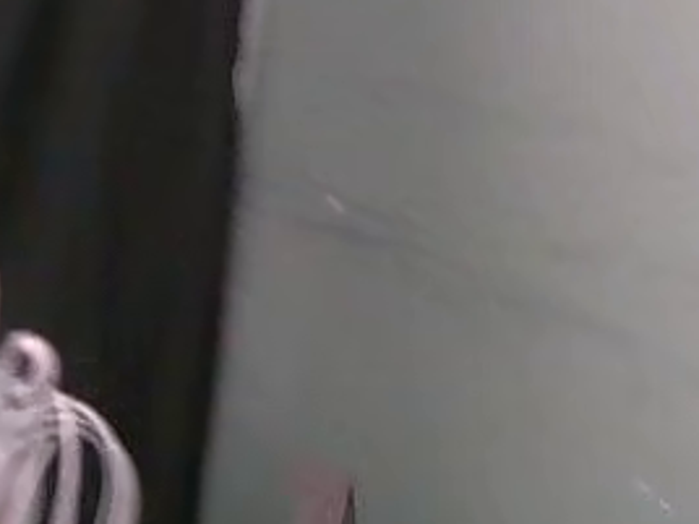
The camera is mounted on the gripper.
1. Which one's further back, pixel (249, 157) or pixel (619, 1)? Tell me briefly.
That's pixel (249, 157).
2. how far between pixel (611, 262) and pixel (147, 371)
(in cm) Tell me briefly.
44.2 centimeters
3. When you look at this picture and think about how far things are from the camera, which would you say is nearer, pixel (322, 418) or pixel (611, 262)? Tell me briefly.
Closer: pixel (611, 262)
